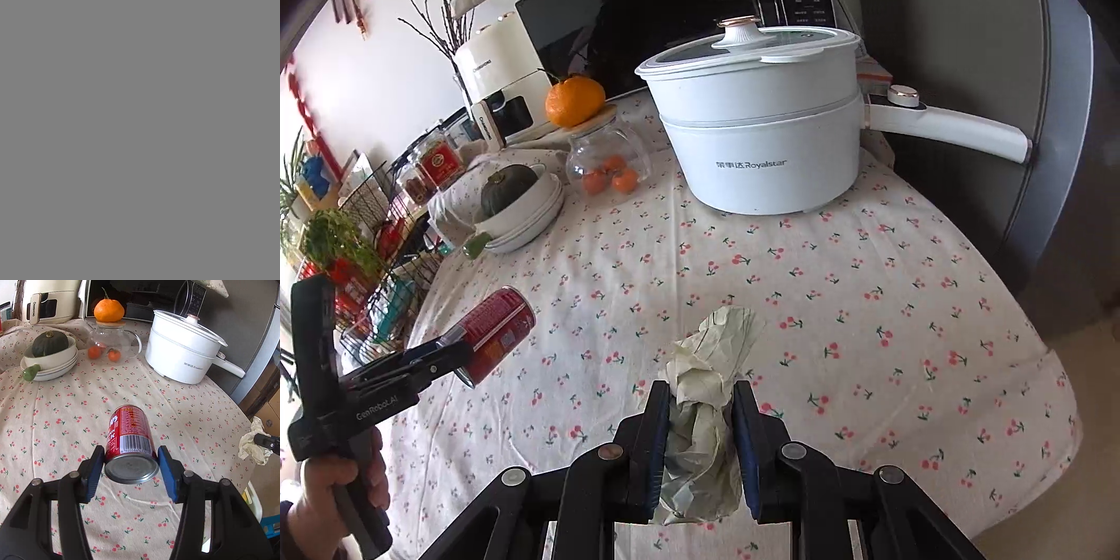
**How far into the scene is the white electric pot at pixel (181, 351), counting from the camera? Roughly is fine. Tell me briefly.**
Estimated at 29 centimeters.

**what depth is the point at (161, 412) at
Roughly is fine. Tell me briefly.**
Somewhere near 29 centimeters.

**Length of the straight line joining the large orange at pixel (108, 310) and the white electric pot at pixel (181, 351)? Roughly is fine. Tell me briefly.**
Close to 21 centimeters.

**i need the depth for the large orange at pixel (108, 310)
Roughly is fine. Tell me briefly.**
The large orange at pixel (108, 310) sits about 23 centimeters away.

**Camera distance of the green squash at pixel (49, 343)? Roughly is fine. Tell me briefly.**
Maybe 22 centimeters.

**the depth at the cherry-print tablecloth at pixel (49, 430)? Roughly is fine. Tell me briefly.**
It's about 20 centimeters away.

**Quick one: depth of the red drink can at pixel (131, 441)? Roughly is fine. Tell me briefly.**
11 centimeters from the camera.

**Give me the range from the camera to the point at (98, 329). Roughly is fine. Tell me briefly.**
28 centimeters from the camera.

